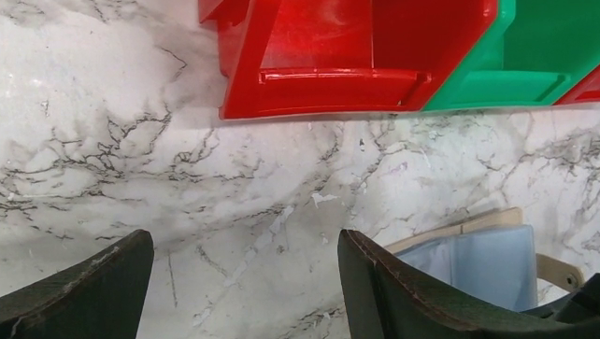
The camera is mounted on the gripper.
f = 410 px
| measured depth of the point at 264,18 | 15 cm |
| camera depth of the point at 347,118 | 25 cm |
| nearer of the point at 463,233 and the point at 148,151 | The point at 148,151 |
| the point at 200,194 camera depth | 21 cm |
